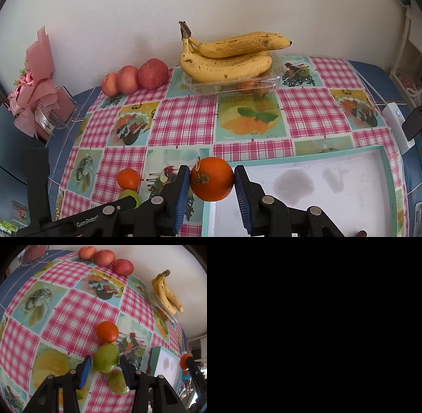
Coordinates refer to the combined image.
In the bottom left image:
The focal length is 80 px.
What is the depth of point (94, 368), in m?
0.12
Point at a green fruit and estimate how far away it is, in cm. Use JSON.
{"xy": [106, 358], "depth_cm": 10.8}
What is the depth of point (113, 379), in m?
0.12
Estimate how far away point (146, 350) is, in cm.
18.6
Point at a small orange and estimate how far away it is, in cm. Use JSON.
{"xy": [107, 333], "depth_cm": 12.4}
